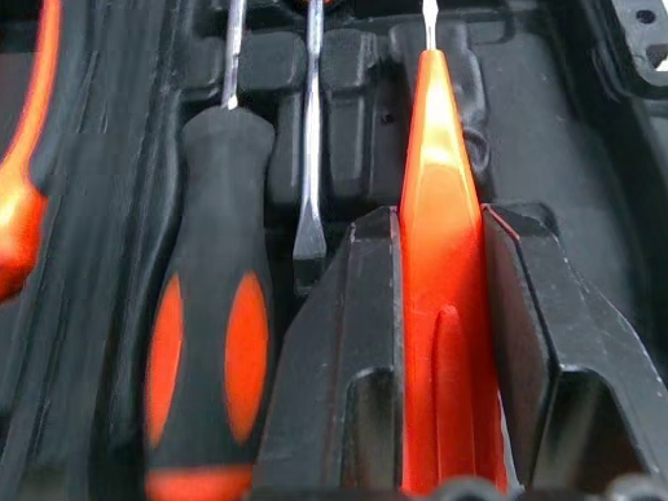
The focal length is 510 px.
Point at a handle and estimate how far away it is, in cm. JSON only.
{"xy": [211, 347], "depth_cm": 10.1}
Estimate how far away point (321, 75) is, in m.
0.14
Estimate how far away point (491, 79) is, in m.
0.15
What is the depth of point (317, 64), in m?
0.14
